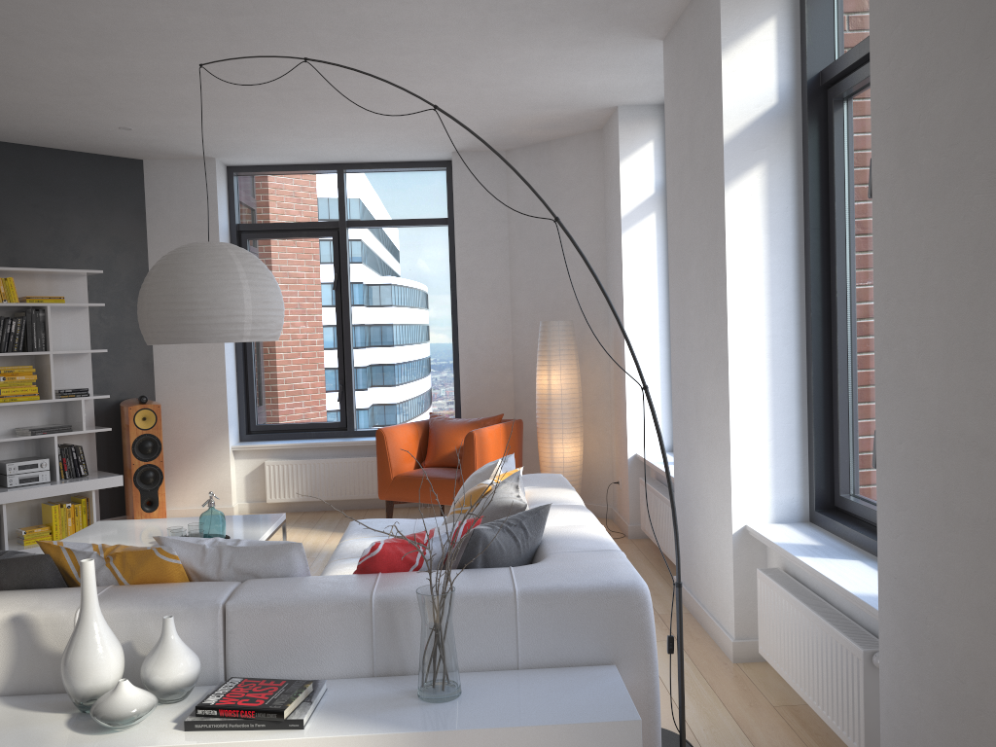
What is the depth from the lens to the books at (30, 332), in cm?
632.1
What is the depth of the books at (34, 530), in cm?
624.1
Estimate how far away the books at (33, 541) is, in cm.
623.7
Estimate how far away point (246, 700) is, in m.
2.215
